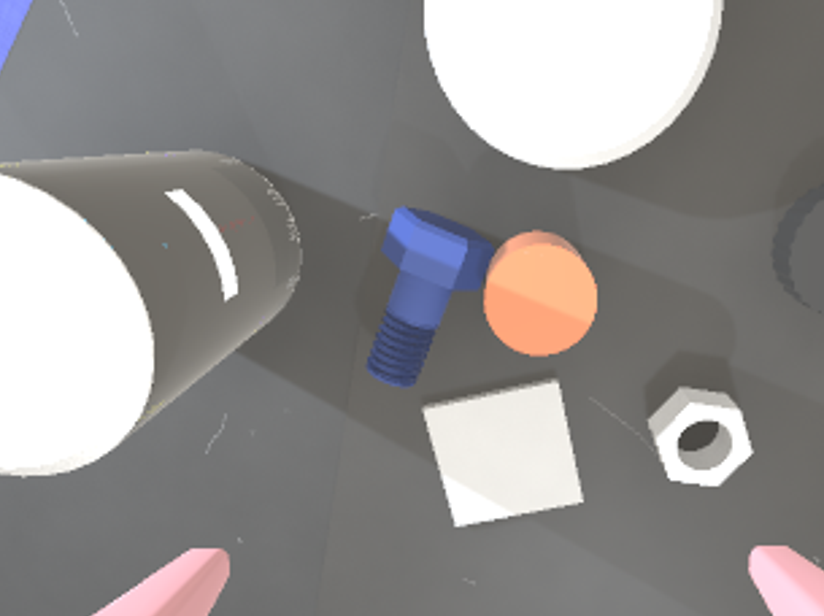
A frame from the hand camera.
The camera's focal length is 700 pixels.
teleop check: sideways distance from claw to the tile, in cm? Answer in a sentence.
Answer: The side offset from the fingertips to the tile works out to 0.6 centimetres right.
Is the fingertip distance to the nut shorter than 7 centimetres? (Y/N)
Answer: N.
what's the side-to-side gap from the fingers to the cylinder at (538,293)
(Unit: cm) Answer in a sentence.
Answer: The left/right gap between the gripper fingers and the cylinder at (538,293) measures 1.6 centimetres right.
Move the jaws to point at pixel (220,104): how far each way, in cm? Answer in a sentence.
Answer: The end effector points straight at pixel (220,104) after shifting 9.2 centimetres left and 9.7 centimetres up.
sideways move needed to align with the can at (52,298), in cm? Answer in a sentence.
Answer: With respect to the gripper tips, the lateral displacement of the can at (52,298) is 8.6 centimetres left.
